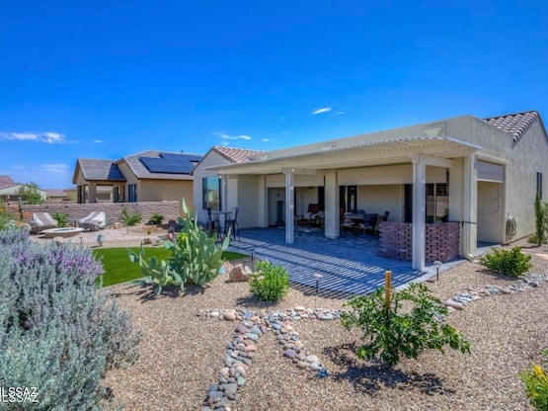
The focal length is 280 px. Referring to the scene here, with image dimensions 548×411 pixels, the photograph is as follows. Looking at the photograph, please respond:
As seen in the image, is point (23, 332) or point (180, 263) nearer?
point (23, 332)

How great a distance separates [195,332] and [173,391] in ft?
4.35

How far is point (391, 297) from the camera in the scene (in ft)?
13.7

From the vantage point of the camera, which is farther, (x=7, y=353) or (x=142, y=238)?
(x=142, y=238)

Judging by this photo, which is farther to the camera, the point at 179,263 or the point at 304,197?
the point at 304,197

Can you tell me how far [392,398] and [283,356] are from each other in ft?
4.50

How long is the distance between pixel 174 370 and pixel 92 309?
1229mm

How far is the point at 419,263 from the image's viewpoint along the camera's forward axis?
313 inches

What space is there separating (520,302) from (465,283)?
122cm

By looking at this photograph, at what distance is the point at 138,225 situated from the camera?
1878cm

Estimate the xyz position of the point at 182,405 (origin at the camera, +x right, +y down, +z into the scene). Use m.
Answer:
(-0.94, 2.05, 2.89)

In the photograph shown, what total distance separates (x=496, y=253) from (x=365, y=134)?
6.53 m

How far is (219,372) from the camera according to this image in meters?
3.41

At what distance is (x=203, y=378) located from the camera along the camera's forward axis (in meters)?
3.32

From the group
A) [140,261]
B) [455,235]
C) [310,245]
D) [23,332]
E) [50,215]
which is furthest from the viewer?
[50,215]

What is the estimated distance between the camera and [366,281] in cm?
702

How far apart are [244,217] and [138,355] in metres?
13.2

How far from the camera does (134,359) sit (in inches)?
135

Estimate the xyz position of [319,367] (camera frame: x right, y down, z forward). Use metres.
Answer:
(0.56, 2.01, 3.55)

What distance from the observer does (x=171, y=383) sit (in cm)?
322

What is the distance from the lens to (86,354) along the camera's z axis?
272 cm

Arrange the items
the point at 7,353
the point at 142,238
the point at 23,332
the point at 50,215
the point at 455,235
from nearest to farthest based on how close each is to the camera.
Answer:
the point at 7,353
the point at 23,332
the point at 455,235
the point at 142,238
the point at 50,215

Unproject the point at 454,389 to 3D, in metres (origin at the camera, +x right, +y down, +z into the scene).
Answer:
(1.99, 2.03, 3.17)
